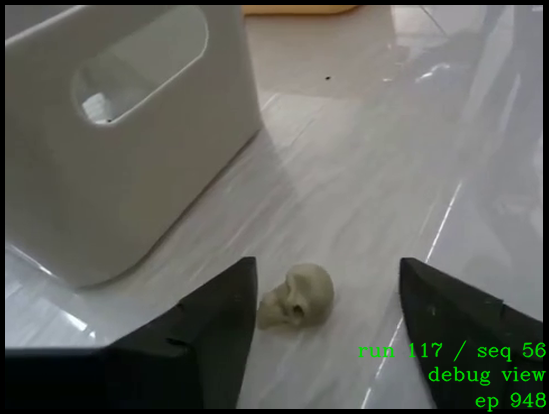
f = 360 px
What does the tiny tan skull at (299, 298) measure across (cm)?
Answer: 2.1 centimetres.
